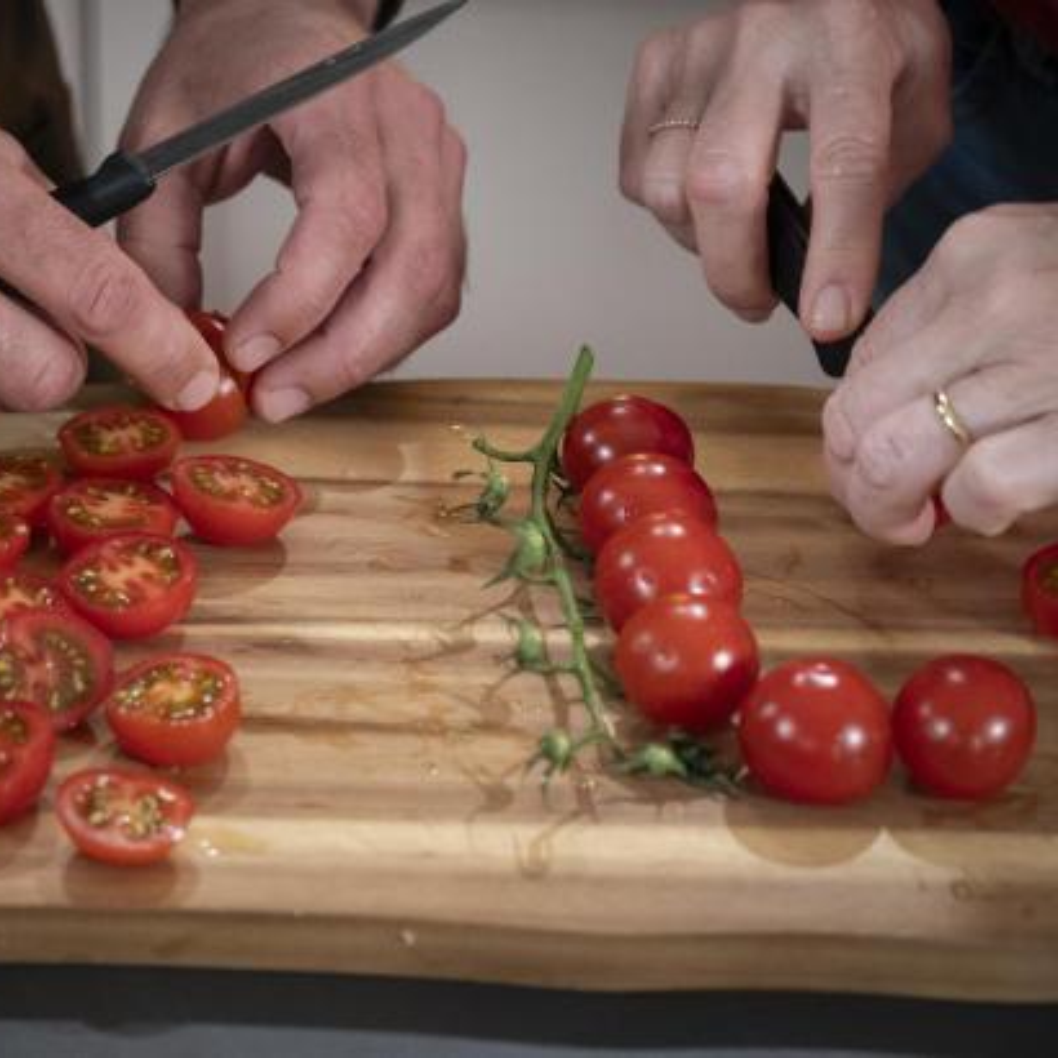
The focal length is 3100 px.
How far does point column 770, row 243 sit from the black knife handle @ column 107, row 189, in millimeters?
171 mm

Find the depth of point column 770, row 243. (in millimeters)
787 mm

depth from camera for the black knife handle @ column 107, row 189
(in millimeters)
752 mm

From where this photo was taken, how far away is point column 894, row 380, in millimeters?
712 mm

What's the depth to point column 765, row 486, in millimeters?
805 mm

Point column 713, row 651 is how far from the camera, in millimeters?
690 mm

